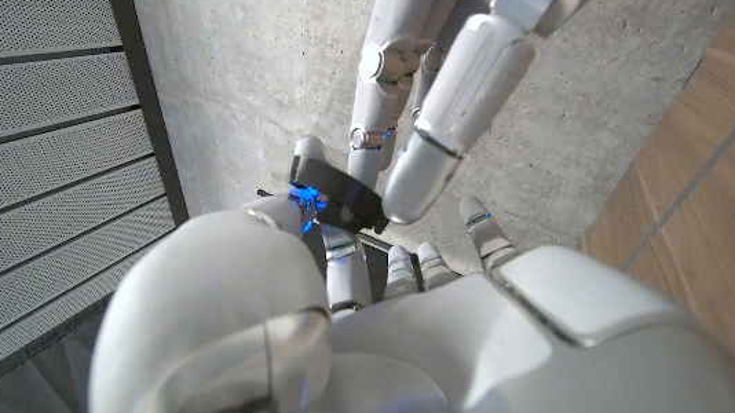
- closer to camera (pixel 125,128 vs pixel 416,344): pixel 416,344
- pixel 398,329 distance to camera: 6.5cm
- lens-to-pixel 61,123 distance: 95.4cm
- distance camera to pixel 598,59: 57.6cm
